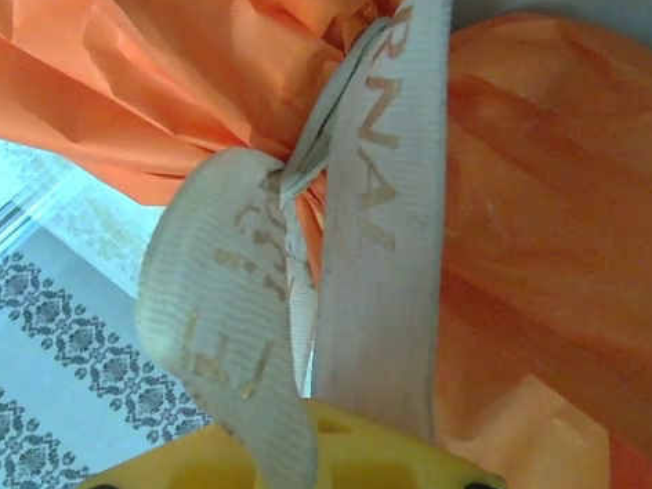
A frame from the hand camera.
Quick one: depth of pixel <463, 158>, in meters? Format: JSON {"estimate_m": 0.099}
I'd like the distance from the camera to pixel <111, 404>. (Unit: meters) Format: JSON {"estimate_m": 0.647}
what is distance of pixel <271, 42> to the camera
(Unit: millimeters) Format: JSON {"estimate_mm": 90}
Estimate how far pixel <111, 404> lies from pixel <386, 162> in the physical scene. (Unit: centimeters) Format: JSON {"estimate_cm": 65.7}
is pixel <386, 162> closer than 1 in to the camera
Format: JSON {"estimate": false}
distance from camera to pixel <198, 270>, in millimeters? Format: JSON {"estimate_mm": 63}
